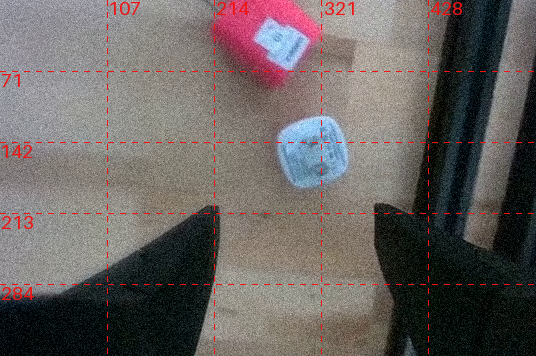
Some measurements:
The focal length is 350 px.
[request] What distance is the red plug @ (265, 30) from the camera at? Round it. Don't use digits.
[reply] Fifteen centimetres
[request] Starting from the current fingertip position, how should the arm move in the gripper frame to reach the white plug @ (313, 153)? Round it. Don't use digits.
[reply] Right by one centimetre, up by one centimetre, forward by five centimetres
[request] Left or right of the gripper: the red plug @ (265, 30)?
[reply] Left
